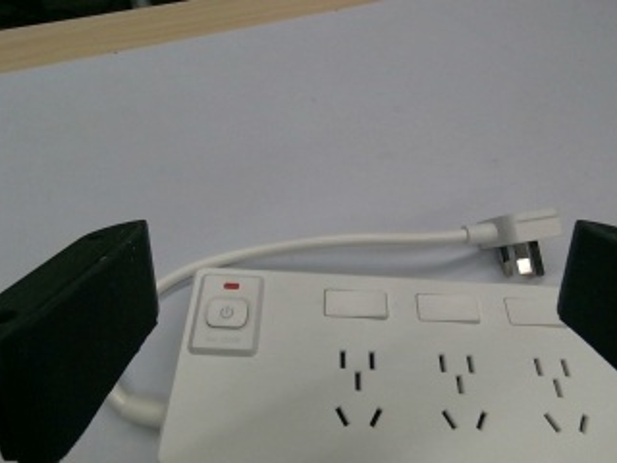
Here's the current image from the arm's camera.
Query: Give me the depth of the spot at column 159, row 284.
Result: 0.219m.
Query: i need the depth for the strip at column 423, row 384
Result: 0.176m.
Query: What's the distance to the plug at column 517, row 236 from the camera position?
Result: 0.215m.
